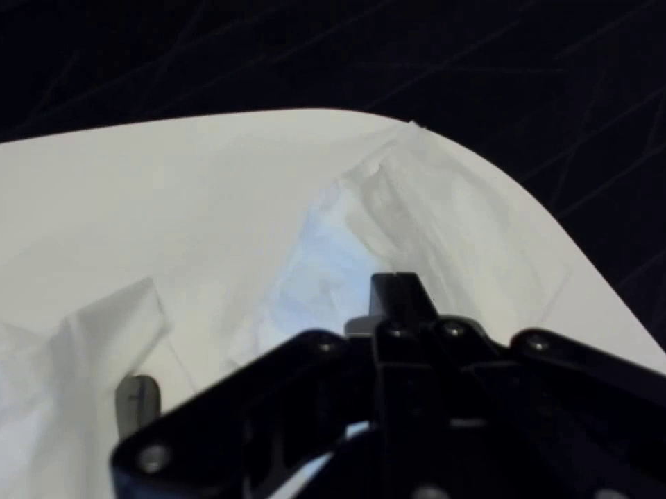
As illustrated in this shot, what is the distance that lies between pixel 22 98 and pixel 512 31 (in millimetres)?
1107

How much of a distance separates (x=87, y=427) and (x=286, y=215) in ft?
0.411

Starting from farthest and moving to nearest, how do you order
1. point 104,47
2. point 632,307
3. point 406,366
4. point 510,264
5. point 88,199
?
point 632,307 > point 104,47 > point 510,264 > point 88,199 > point 406,366

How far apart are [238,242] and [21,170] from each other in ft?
0.346

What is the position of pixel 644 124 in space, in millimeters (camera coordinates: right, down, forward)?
(733, -296, 1255)

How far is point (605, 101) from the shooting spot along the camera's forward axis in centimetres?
125.3

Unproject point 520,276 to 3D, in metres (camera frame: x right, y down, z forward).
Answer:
(0.094, 0.014, 0.262)

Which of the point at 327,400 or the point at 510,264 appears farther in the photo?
the point at 510,264

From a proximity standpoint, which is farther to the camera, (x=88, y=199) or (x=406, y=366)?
(x=88, y=199)

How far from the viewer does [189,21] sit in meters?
1.100

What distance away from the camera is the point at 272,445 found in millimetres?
103

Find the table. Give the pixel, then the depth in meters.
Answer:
(130, 194), 0.235 meters

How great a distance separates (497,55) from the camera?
1.229 meters

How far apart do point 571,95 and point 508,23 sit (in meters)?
0.230

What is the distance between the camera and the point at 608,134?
48.38 inches

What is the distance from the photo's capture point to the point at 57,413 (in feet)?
0.562

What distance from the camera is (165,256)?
232 millimetres

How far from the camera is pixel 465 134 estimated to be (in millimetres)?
1153
